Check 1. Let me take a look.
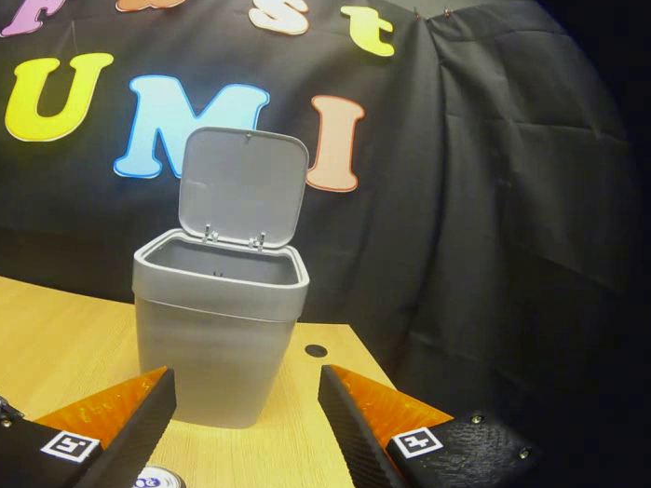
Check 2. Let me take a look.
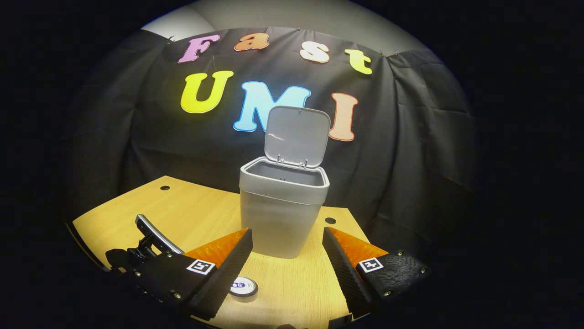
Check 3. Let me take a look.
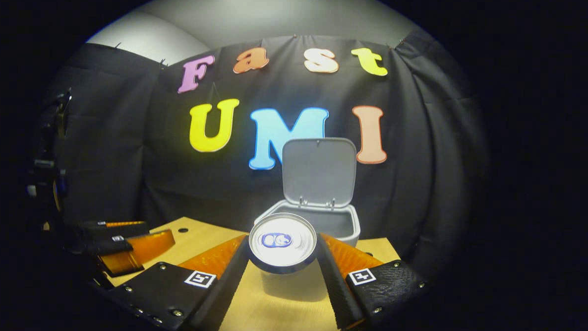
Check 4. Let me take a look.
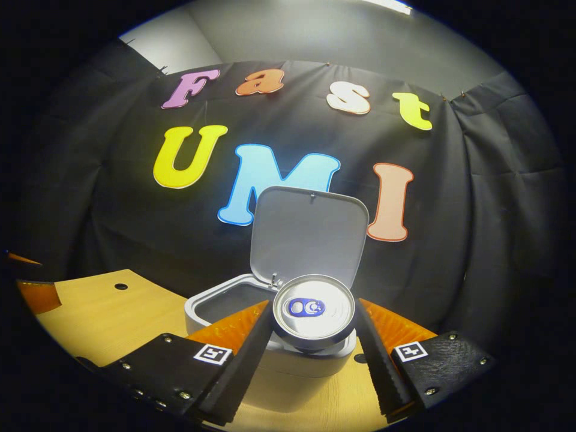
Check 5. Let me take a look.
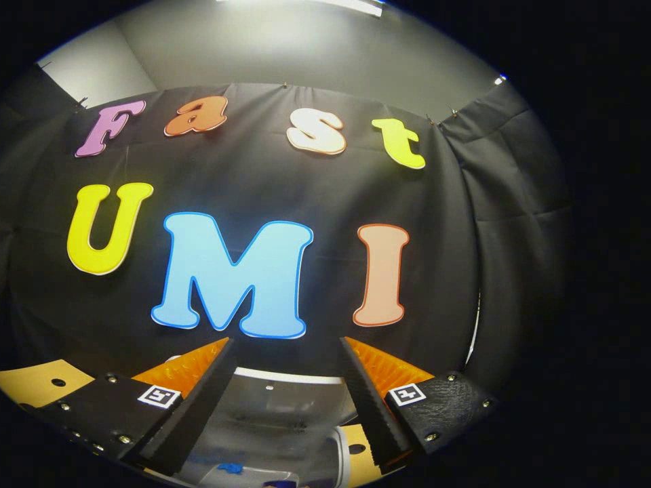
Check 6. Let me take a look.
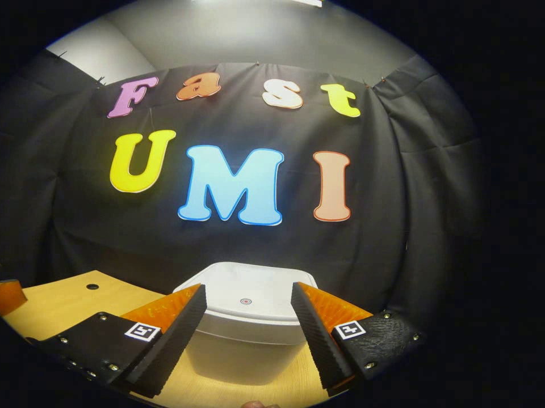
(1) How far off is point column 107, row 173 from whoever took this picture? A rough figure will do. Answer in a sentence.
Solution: The depth at point column 107, row 173 is 0.50 m.
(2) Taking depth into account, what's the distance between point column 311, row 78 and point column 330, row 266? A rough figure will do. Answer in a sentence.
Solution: Going straight from point column 311, row 78 to point column 330, row 266 covers 1.05 m.
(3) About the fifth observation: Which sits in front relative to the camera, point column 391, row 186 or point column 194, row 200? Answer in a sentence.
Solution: Looking at point column 391, row 186 and point column 194, row 200, what sits nearer the lens is point column 194, row 200.
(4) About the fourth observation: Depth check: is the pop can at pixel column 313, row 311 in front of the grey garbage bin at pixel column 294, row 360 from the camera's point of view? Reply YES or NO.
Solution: YES
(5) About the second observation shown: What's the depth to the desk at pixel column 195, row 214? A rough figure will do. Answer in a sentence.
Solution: From the lens, the desk at pixel column 195, row 214 is about 0.44 m away.
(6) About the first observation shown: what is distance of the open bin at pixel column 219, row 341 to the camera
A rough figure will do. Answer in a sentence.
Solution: The distance from the camera to the open bin at pixel column 219, row 341 comes out to 0.29 m.
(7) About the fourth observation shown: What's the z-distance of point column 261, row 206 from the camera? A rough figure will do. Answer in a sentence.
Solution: The range from the camera to point column 261, row 206 is 0.33 m.
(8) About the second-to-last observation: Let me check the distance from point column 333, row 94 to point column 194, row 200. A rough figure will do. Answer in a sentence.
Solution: A straight line from point column 333, row 94 to point column 194, row 200 would be 0.72 m long.
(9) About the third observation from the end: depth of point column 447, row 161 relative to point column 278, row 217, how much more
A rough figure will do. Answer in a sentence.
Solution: Depth-wise, point column 447, row 161 exceeds point column 278, row 217 by 0.21 m.
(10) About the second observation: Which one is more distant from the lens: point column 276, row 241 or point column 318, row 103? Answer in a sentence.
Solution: Looking at point column 276, row 241 and point column 318, row 103, the one further back is point column 318, row 103.
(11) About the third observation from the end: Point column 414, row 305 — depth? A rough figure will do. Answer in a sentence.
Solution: Looking through the camera, point column 414, row 305 is about 0.50 m away.
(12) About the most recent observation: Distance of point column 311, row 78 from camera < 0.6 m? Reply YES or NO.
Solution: NO
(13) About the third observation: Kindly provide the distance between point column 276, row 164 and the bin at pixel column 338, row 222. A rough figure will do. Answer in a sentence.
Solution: The 3D distance between point column 276, row 164 and the bin at pixel column 338, row 222 comes to 0.39 m.
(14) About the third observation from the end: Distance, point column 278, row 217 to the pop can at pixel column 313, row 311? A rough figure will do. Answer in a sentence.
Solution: The distance from point column 278, row 217 to the pop can at pixel column 313, row 311 is 0.22 m.
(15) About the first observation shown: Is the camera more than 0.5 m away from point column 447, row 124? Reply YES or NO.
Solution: YES
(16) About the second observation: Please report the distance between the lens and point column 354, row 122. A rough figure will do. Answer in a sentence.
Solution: Relative to the camera, point column 354, row 122 sits at a depth of 0.70 m.
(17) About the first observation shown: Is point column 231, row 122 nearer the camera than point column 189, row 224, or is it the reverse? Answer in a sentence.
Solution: Comparing how far point column 231, row 122 and point column 189, row 224 are from the camera, the nearer is point column 189, row 224.
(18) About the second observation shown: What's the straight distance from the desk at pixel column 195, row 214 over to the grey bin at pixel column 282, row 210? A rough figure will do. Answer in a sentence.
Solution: The straight-line distance between the desk at pixel column 195, row 214 and the grey bin at pixel column 282, row 210 is 0.39 m.
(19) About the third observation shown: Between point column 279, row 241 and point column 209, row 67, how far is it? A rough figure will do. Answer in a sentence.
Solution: The segment joining point column 209, row 67 and point column 279, row 241 has a length of 1.08 m.
